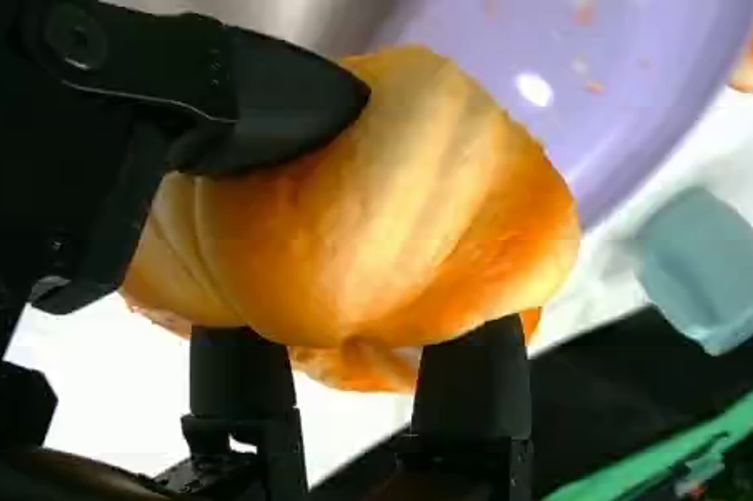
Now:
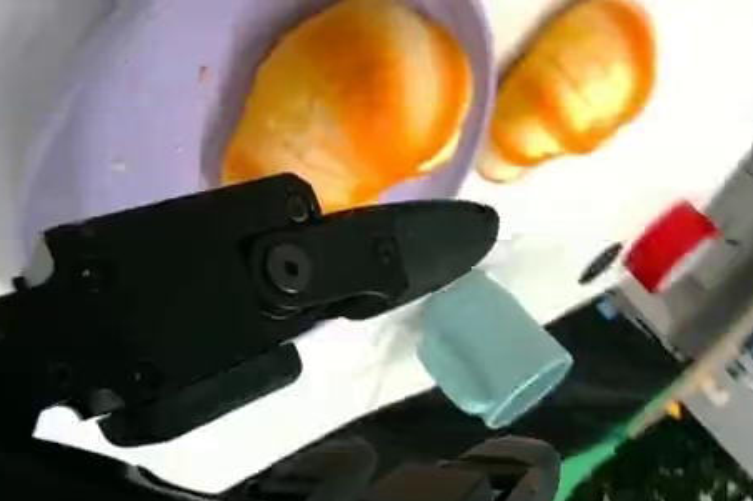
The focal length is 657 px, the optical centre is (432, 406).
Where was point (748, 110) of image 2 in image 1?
out of view
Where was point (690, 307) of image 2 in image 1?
out of view
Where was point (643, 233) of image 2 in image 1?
out of view
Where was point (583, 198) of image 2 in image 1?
out of view
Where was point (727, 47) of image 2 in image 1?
out of view
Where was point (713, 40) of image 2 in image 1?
out of view
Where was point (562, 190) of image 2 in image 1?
out of view
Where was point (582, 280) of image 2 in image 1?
out of view
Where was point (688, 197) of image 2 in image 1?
out of view
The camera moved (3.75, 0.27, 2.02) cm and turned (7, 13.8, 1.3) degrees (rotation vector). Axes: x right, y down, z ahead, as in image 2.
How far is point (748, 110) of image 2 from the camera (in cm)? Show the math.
In image 1: out of view, so can't triangulate
Depth by eye ≈ 60.0 cm
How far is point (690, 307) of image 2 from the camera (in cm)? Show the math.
In image 1: out of view, so can't triangulate
Depth by eye ≈ 237.5 cm
